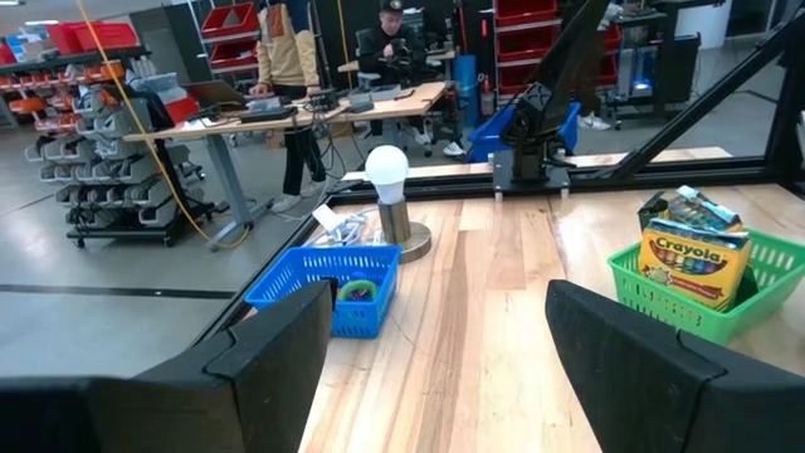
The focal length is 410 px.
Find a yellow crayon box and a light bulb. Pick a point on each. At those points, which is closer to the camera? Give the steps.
Yellow crayon box: pixel (694, 259), depth ≈ 34.0 cm
Light bulb: pixel (386, 162), depth ≈ 53.3 cm
Comparison: 34.0 < 53.3
Answer: yellow crayon box
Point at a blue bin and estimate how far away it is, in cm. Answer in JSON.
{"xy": [306, 264], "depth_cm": 52.6}
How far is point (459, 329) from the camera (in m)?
0.431
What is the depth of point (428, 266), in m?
0.549
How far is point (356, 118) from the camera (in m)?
1.864
